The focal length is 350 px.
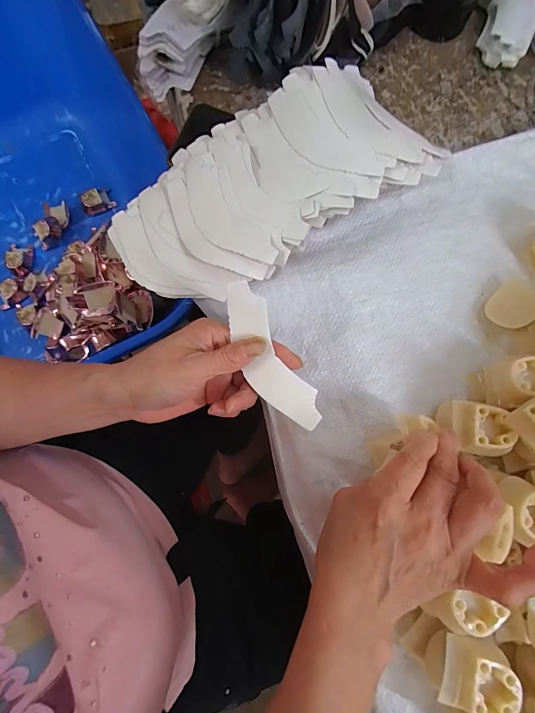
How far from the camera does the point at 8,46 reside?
54.3cm

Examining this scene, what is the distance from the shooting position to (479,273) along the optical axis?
1.077 ft

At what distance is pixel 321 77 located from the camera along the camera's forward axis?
0.310m

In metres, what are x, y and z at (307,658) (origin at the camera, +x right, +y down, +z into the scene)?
(0.024, 0.178, 0.206)

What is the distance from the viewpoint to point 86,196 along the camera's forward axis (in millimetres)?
589

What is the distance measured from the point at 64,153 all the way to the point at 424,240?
65.7 cm

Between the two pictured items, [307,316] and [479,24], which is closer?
[307,316]

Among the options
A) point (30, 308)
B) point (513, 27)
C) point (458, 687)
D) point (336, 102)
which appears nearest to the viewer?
point (458, 687)

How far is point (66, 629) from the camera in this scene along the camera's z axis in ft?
0.712

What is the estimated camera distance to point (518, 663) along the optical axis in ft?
0.821

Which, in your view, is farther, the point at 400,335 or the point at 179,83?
the point at 179,83

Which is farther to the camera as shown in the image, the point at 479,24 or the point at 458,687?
the point at 479,24

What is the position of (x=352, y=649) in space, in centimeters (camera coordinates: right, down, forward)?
(4.8, 16.7, 19.8)

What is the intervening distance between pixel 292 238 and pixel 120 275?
0.277 meters

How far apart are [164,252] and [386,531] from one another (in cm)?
27.5

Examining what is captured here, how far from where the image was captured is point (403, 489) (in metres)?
0.203

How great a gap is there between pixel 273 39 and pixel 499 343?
1.146 feet

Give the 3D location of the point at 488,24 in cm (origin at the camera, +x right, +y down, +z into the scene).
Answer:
(24.1, -36.4, 38.1)

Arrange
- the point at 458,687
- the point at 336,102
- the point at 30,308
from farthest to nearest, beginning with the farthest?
the point at 30,308 > the point at 336,102 > the point at 458,687

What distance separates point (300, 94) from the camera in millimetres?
302

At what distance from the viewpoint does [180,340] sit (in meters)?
0.248

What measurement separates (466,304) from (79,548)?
374 mm

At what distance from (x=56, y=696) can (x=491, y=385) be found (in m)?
0.343
